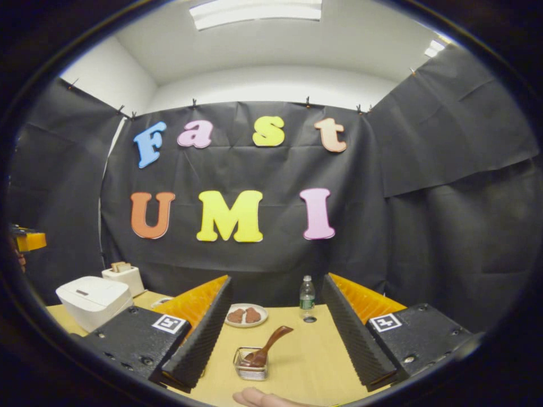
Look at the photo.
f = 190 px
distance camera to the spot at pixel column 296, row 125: 109 cm
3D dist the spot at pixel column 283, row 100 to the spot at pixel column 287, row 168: 71 cm
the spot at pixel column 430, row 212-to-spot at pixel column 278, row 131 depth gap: 45 cm
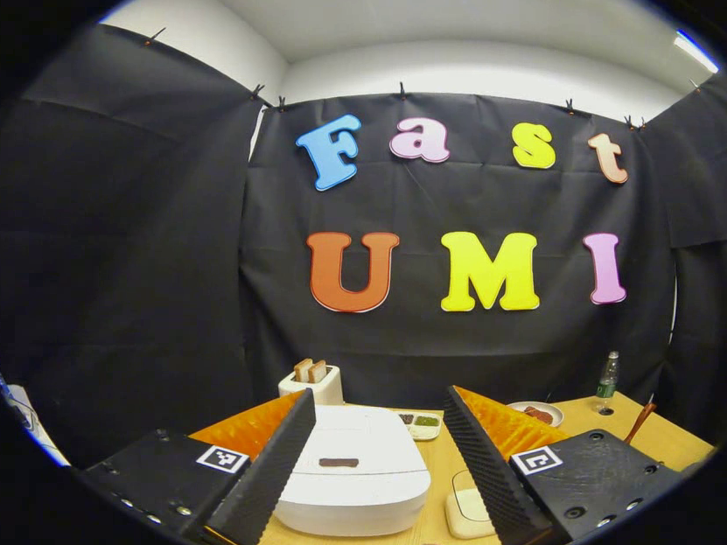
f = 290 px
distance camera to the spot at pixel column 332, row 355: 84 cm
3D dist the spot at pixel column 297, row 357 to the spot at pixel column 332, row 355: 12 cm
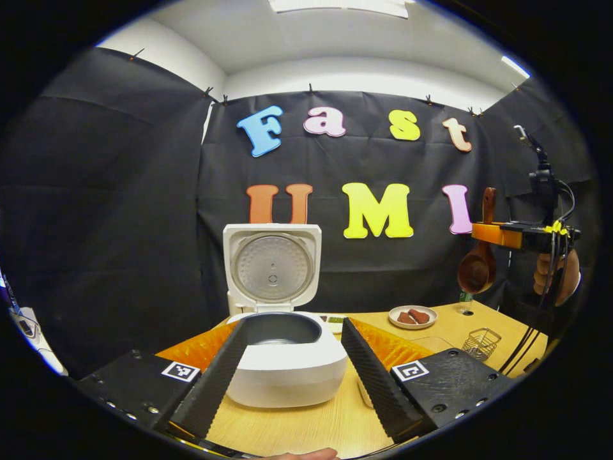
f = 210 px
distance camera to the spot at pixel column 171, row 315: 65 cm
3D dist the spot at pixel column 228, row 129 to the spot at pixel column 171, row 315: 108 cm
